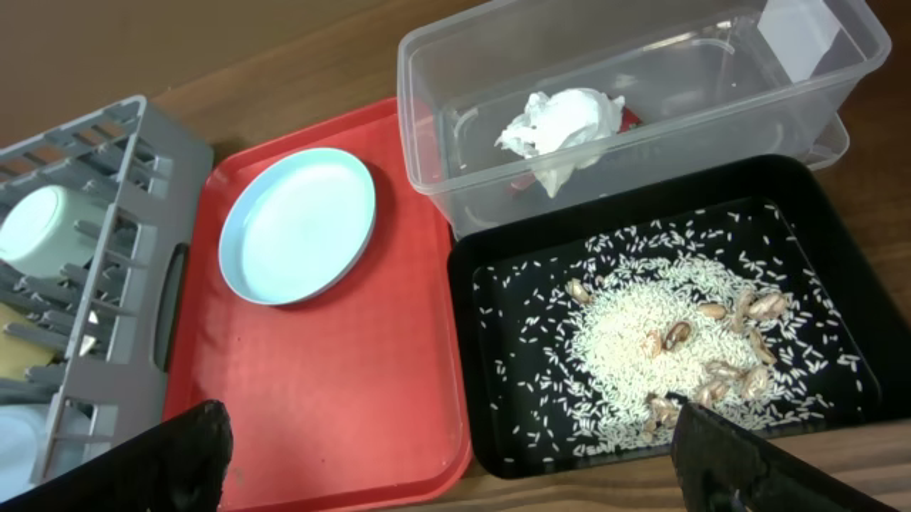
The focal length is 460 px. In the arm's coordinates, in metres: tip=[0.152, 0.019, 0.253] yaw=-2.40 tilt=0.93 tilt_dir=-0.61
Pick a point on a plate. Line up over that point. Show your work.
Plate: at (299, 225)
Going straight down, the gripper lands at: (560, 470)
Gap right in the picture ≈ -0.250 m
Gap up in the picture ≈ 0.240 m
Picture right, in the arm's axes = (cos(yaw), sin(yaw)) = (cos(-2.40), sin(-2.40)) = (-0.737, -0.675)
Picture up, in the arm's axes = (-sin(yaw), cos(yaw)) = (0.675, -0.737)
Move = gap right × picture right + gap up × picture up = -0.250 × (-0.737, -0.675) + 0.240 × (0.675, -0.737) = (0.346, -0.008) m
Target = tip + move = (0.152, 0.019) + (0.346, -0.008) = (0.498, 0.011) m
Length of the move = √(0.346² + (-0.008)²) = 0.346 m
Lined up to begin with (within 0.02 m)? 0.346 ≥ 0.02, so no
